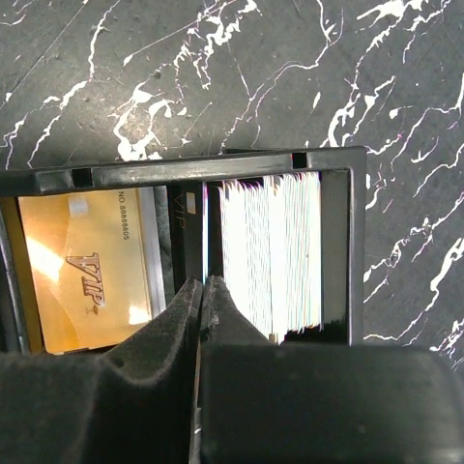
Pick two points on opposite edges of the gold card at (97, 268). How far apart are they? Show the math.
True span ≈ 5.5 cm
Endpoints: (32, 275), (145, 263)
Span in the image = sqrt((145 - 32)^2 + (275 - 263)^2) = 114 px
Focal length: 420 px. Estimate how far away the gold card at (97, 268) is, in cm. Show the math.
Depth = focal length * true span / span in the image = 420 * 5.5 / 114 = 20.3 cm
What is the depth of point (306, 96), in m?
0.259
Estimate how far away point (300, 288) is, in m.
0.219
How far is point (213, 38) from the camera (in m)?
0.234
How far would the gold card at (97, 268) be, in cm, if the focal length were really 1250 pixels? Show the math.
Depth = focal length * true span / span in the image = 1250 * 5.5 / 114 = 60.3 cm
